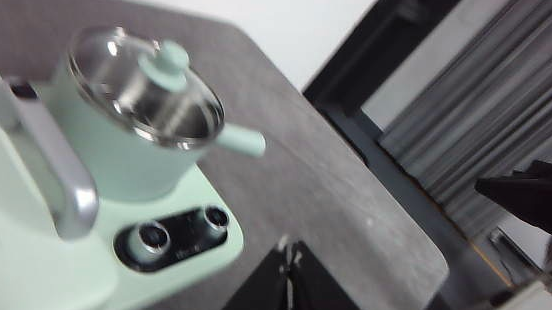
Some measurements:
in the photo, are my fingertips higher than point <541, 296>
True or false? True.
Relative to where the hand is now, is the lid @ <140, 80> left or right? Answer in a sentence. Relative to the end effector, the lid @ <140, 80> falls on the left.
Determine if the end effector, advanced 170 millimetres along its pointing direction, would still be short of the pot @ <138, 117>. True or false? True.
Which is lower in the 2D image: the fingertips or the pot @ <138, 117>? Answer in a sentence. In the 2D image, the fingertips appear lower than the pot @ <138, 117>.
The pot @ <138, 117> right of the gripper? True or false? False.
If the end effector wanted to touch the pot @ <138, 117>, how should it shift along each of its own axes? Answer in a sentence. Using the gripper's own axes, the move from the fingertips to the pot @ <138, 117> is 132 millimetres to the left, 42 millimetres down and 273 millimetres forward.
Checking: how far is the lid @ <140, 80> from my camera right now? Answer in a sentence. The lid @ <140, 80> appears at a camera distance of 412 millimetres.
